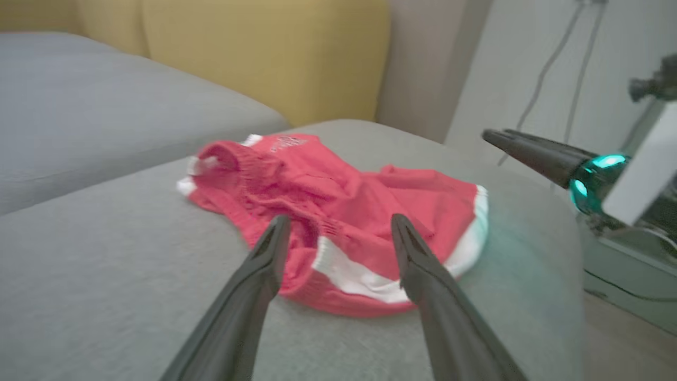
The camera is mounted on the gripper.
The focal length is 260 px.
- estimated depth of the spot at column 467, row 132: 0.987 meters
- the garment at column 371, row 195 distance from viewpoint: 0.240 meters
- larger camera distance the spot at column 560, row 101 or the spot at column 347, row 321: the spot at column 560, row 101
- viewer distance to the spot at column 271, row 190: 0.227 meters
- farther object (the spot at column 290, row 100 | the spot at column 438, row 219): the spot at column 290, row 100
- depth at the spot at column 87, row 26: 1.539 meters
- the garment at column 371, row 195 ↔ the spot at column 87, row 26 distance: 2.372 meters
